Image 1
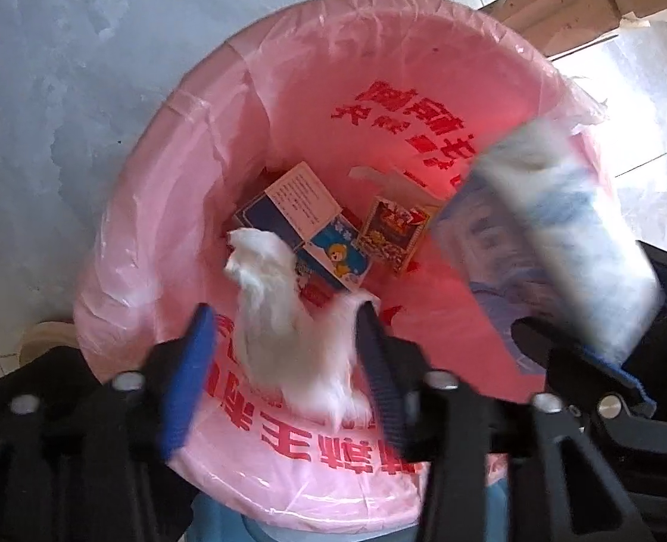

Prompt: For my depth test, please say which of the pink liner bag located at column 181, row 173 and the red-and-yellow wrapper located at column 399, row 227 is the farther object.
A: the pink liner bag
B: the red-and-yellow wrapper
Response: B

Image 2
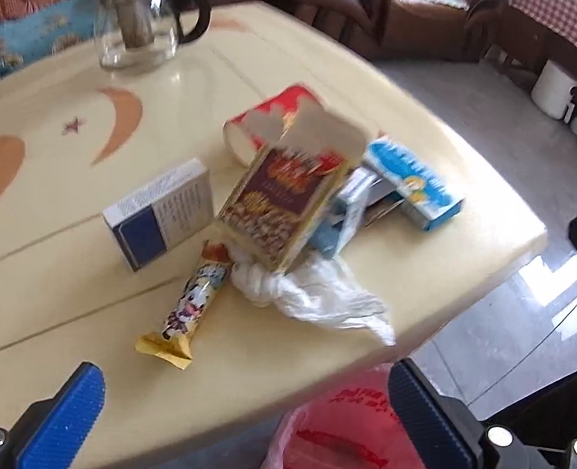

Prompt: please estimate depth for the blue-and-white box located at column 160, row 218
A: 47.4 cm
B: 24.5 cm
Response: B

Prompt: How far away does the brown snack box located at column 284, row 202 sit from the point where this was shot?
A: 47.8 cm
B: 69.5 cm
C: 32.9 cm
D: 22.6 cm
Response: D

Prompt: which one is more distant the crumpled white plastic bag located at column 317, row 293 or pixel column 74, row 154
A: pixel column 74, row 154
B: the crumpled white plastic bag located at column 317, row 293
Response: A

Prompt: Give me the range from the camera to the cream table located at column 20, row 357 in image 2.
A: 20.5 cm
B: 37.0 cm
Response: A

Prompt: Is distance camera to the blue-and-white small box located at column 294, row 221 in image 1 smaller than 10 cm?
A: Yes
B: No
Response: B

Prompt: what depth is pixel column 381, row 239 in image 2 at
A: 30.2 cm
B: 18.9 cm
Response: A

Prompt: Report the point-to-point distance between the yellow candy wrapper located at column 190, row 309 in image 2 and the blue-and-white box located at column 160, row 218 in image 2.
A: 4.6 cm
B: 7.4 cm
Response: B

